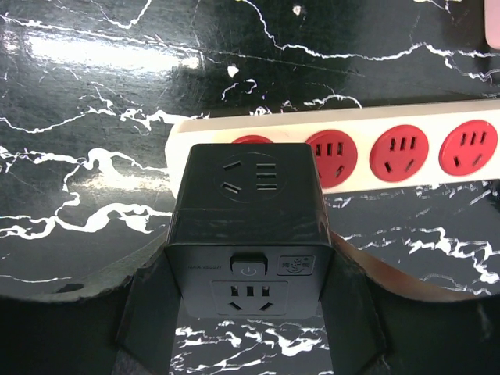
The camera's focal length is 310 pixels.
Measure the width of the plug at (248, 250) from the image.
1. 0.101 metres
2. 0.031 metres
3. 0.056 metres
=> 3. 0.056 metres
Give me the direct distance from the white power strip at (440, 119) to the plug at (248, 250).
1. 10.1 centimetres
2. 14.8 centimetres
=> 2. 14.8 centimetres
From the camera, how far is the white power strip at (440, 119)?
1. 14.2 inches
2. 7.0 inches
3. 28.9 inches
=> 2. 7.0 inches
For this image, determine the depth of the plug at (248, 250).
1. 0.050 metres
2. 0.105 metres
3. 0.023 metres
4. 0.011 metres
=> 2. 0.105 metres
